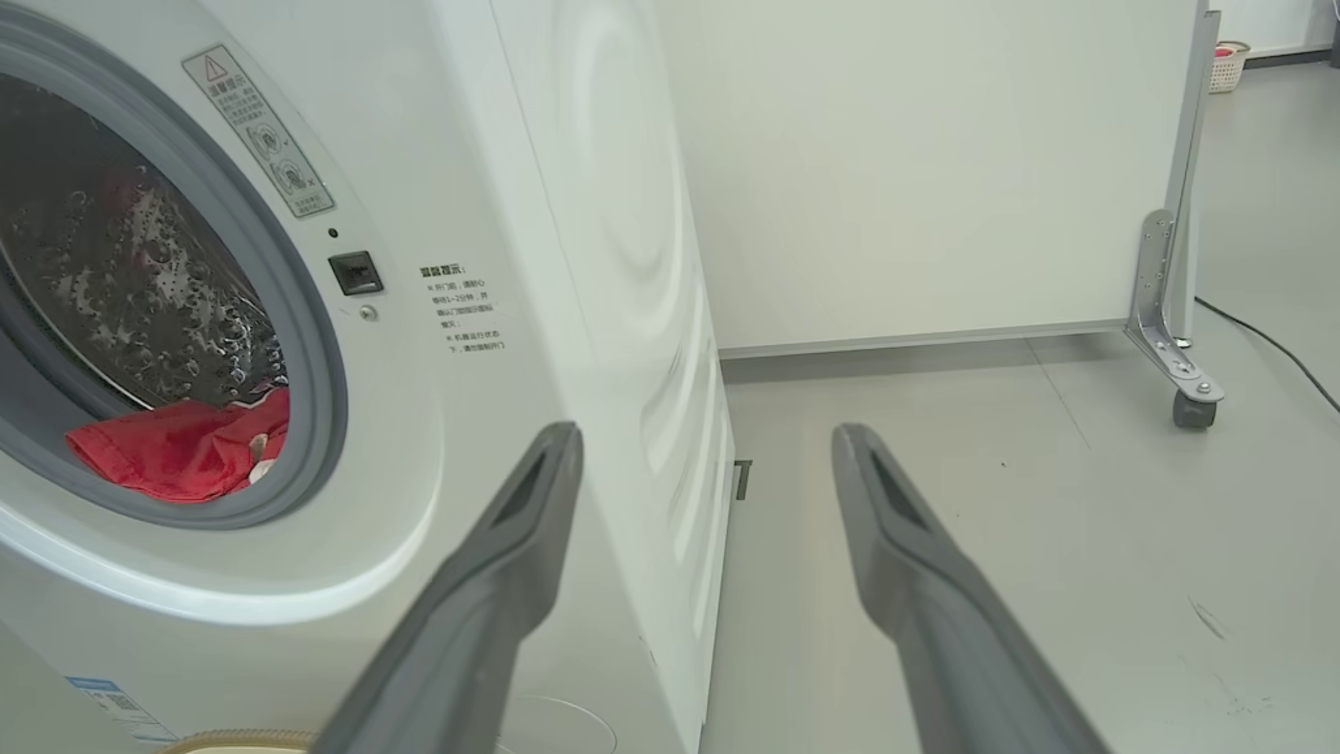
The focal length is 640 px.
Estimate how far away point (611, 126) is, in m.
0.407
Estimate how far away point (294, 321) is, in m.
0.316
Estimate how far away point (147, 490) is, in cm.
40.6
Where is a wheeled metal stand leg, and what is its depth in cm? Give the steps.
Position in the image: (1200, 395)
Endpoints: (1140, 241), (1193, 427)
Size in the image = sqrt((1193 - 1140)^2 + (427 - 241)^2) = 193 px
True size ≈ 23.4 cm
Distance from the camera = focal length * true size / size in the image = 640 * 23.4 / 193 = 77.6 cm
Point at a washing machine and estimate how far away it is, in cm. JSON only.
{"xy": [262, 151], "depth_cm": 27.4}
